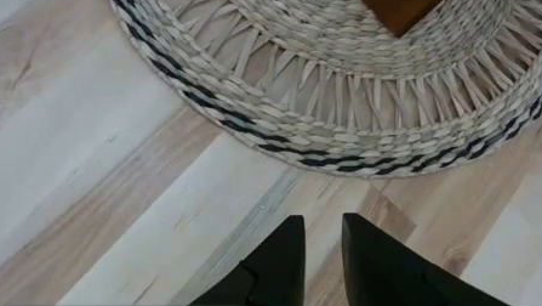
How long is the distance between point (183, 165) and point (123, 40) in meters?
0.08

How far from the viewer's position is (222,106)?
9.27 inches

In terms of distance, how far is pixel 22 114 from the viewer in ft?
0.72

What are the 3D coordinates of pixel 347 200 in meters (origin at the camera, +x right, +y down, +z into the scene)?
(0.048, 0.030, 0.242)

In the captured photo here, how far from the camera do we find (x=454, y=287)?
63mm

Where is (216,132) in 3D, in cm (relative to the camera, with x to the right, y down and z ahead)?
(-3.2, -1.2, 23.6)

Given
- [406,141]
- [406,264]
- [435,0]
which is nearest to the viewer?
[406,264]

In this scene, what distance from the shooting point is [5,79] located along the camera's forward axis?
22.1 centimetres

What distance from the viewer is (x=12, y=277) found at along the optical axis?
0.666 ft

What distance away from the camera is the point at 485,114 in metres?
0.27

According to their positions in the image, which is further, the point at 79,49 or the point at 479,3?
the point at 479,3

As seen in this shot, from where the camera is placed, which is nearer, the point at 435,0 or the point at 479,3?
the point at 435,0

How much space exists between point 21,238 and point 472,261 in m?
0.27

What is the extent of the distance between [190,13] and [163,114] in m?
0.07

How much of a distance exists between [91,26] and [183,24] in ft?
0.17

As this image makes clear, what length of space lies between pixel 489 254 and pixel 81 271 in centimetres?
24.9

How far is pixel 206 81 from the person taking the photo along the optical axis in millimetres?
236

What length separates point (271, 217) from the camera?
0.760 feet

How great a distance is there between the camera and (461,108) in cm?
26.6

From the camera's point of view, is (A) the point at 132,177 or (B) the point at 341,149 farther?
(B) the point at 341,149

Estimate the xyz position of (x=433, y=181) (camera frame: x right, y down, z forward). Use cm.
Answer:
(10.8, 1.9, 25.5)

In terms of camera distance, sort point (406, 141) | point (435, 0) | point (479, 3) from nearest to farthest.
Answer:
point (435, 0), point (406, 141), point (479, 3)

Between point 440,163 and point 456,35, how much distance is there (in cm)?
9.5
